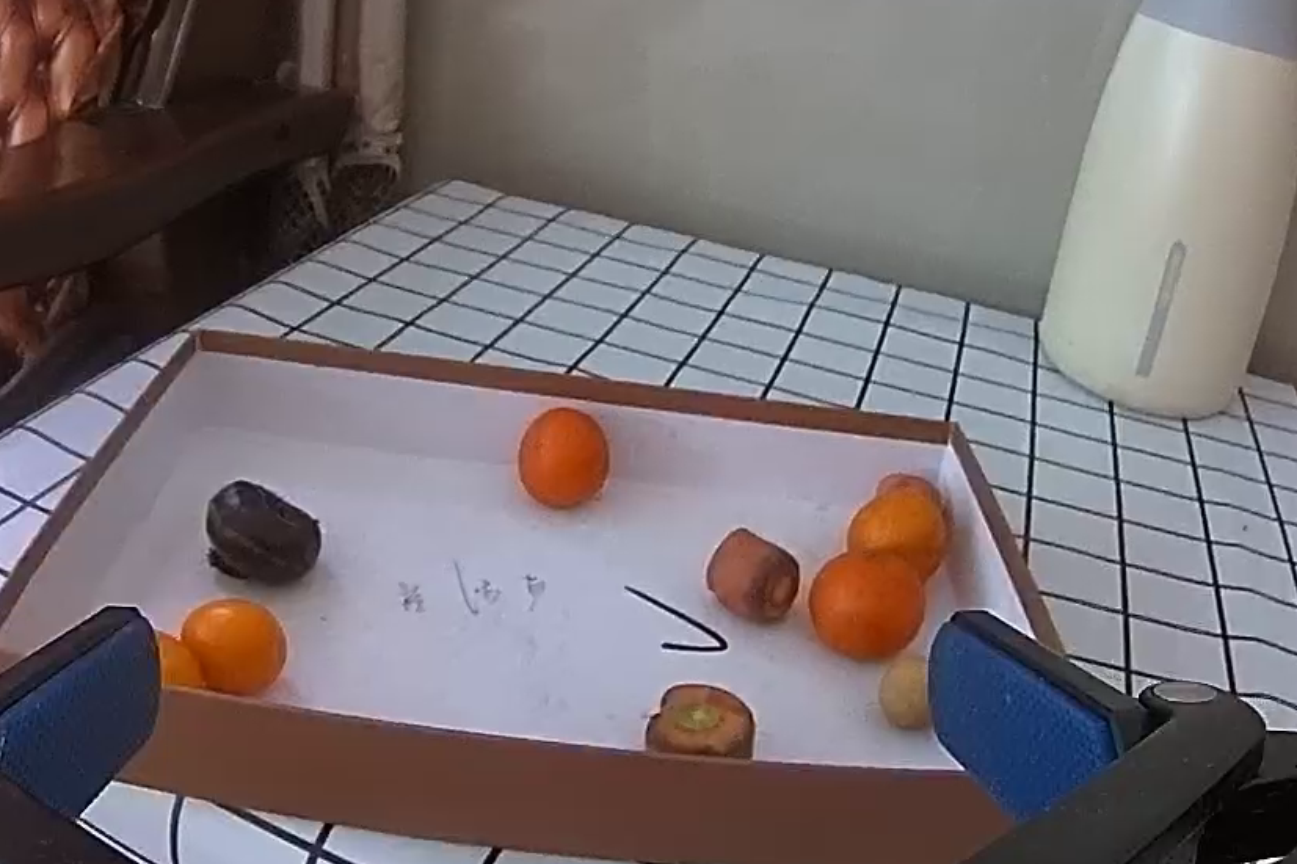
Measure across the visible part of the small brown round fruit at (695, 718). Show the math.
Real size ≈ 3.1 cm
Endpoints: (653, 715), (753, 724)
Size in pixels = sqrt((753 - 653)^2 + (724 - 715)^2) = 100 px
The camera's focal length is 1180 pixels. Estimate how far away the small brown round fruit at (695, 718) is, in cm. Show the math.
Distance from the camera = focal length * real size / size in pixels = 1180 * 3.1 / 100 = 36.6 cm
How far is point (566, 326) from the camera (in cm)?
64.5
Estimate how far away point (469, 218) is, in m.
0.789
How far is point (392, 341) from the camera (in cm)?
61.3
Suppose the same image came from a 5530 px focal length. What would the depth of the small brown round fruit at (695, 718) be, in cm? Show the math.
Distance from the camera = focal length * real size / size in pixels = 5530 * 3.1 / 100 = 171.4 cm
